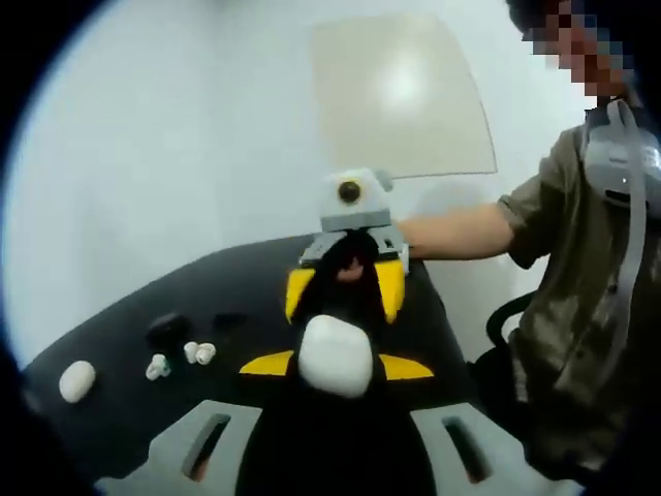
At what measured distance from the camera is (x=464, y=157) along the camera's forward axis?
24.01 inches

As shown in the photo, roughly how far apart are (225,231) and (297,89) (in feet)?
2.051

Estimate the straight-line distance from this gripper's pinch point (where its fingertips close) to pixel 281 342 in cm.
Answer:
6.3

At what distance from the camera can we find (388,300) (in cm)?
12.7

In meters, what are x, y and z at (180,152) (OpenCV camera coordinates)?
(-0.574, -0.371, 0.584)

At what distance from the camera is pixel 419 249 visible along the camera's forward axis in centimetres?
30.4

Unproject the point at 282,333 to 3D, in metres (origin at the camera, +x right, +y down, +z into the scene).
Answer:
(-0.048, 0.069, 0.178)

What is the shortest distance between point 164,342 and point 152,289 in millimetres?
351

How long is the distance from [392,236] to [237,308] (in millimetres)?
197

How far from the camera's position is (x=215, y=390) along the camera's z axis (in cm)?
11.0

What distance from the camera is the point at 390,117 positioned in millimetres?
611

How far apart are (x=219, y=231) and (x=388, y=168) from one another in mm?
700

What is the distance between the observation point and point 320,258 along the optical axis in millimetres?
194

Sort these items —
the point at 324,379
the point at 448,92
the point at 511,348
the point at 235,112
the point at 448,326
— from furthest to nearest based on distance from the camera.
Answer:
the point at 235,112 → the point at 448,92 → the point at 511,348 → the point at 448,326 → the point at 324,379

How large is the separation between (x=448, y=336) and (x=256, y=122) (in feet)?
2.812

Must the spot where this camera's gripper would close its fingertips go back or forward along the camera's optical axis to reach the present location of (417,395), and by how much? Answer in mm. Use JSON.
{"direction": "back", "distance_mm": 61}

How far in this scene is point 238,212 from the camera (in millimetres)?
781

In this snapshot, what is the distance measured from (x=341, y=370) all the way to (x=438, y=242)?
10.39 inches

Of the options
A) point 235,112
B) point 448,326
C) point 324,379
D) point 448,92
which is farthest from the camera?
point 235,112

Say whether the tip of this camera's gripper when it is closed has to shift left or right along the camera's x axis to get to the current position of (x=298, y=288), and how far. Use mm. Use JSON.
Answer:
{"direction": "left", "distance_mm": 25}

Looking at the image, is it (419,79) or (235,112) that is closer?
(419,79)

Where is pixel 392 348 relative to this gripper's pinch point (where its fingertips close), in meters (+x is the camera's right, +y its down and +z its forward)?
(0.041, 0.016, 0.014)

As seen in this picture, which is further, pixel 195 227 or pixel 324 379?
pixel 195 227

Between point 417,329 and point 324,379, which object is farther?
point 417,329

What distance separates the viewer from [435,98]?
56.2 centimetres

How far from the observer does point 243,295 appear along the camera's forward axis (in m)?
0.283

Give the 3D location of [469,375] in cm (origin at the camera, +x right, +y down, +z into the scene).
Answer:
(8.0, 7.4, 10.0)
